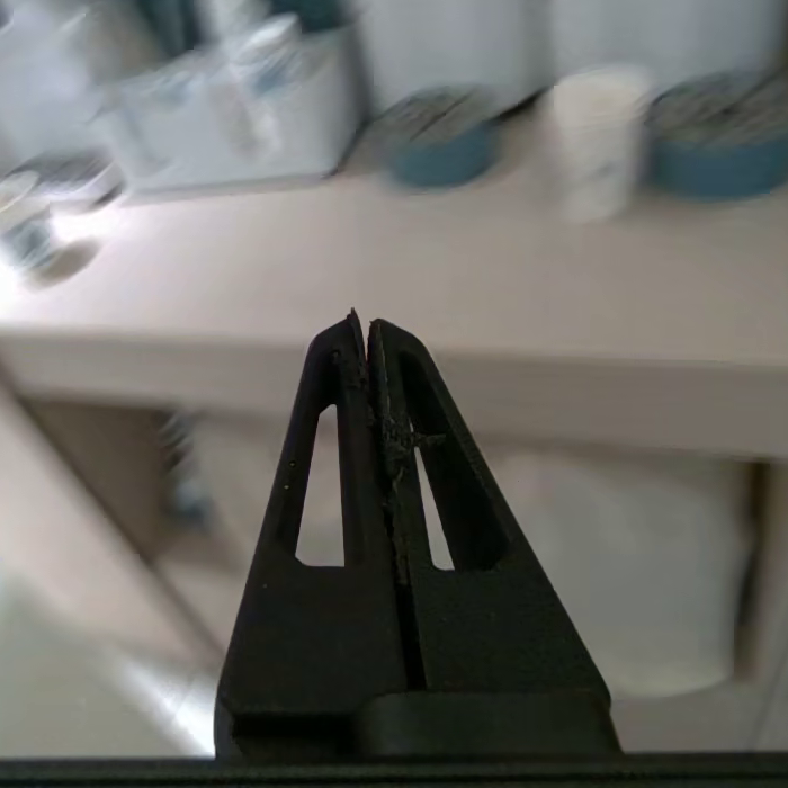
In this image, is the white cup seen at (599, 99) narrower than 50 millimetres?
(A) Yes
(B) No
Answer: (B) No
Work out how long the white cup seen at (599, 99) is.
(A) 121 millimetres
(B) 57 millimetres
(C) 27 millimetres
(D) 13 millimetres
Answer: (A) 121 millimetres
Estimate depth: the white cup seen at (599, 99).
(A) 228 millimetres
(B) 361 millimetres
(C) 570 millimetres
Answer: (C) 570 millimetres
